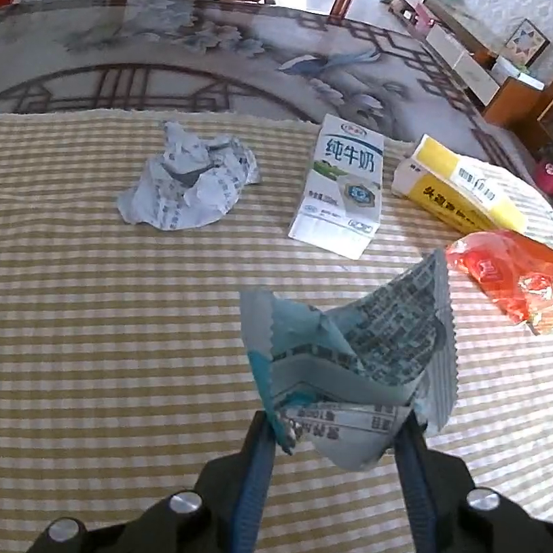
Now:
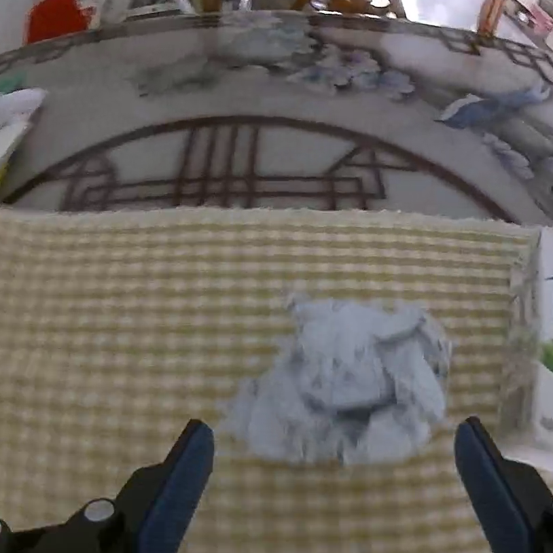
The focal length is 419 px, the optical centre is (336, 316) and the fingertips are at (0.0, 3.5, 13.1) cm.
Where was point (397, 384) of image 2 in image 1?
[216, 161]
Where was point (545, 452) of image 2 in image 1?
[313, 212]
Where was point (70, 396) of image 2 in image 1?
[18, 206]
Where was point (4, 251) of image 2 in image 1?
out of view
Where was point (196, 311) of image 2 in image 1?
[103, 162]
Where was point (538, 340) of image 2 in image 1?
[311, 160]
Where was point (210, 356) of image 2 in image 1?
[109, 182]
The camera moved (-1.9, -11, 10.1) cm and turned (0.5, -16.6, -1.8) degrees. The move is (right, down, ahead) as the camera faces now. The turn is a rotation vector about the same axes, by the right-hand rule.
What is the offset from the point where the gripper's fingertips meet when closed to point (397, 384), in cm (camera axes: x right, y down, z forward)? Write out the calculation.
Same point in image 1: (216, 161)
Lens distortion: too large to triangulate
Depth ≈ 13.2 cm
Right of the camera = (x - centre x) · depth / focal length = (397 - 336) · 13.2 / 419 = 1.9 cm
Down from the camera = (y - centre y) · depth / focal length = (384 - 316) · 13.2 / 419 = 2.1 cm
From the fingertips = (right, down, depth) - fingertips = (1.9, 2.1, 13.2) - (0.0, 3.5, 13.1) = (1.9, -1.4, 0.1) cm
Would the fingertips close on that exact spot? maybe
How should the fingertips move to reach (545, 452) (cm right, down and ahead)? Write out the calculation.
Same point in image 1: (313, 212)
Lens distortion: too large to triangulate
Depth ≈ 14.0 cm
Right of the camera ≈ 8.0 cm
Down from the camera ≈ 5.2 cm
From the fingertips = (right, down, depth) - fingertips = (8.0, 5.2, 14.0) - (0.0, 3.5, 13.1) = (8.0, 1.7, 0.9) cm
Would the fingertips close on that exact spot? no
